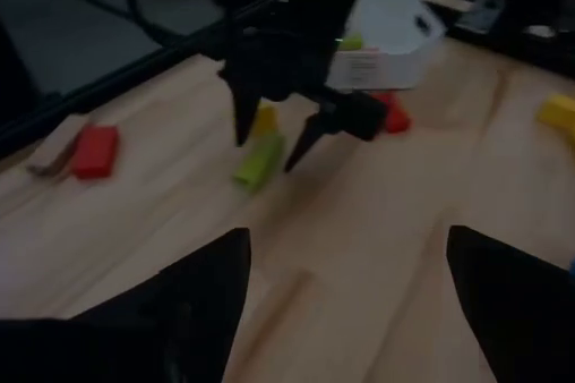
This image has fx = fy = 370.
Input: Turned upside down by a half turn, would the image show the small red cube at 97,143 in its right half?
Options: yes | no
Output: yes
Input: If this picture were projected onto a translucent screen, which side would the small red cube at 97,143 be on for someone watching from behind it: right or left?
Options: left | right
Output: right
